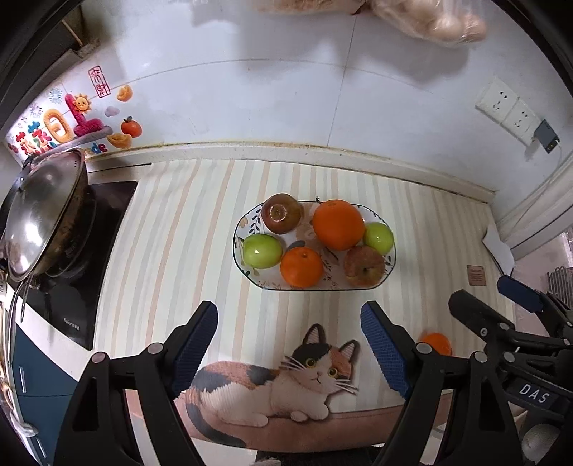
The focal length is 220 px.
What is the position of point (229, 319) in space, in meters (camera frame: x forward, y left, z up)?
(0.324, 0.092, -0.121)

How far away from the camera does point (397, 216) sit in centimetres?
41.5

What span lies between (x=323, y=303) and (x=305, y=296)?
32mm

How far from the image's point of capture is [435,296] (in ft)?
1.142

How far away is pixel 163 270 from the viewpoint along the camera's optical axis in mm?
349

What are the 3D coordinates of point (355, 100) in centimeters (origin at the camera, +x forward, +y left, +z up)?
(30.8, -11.6, 24.6)

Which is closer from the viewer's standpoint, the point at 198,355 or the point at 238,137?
the point at 198,355

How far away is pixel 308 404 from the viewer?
272 mm

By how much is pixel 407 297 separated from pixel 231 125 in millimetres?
469

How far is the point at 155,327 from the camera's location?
0.307 meters

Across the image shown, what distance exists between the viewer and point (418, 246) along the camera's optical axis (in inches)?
15.33

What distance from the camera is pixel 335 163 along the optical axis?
1.465 feet

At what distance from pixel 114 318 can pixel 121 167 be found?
1.298ft

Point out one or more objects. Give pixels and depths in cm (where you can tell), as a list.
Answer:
- printed cat (287,380): 28.8 cm
- large orange (338,224): 31.3 cm
- oval plate (241,229): 36.0 cm
- stove (82,287)
- brownish-red apple (282,213): 32.9 cm
- small orange (302,267): 30.4 cm

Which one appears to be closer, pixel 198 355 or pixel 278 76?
pixel 198 355

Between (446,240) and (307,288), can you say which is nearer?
(307,288)

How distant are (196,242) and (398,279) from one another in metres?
0.372

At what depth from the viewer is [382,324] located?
8.8cm
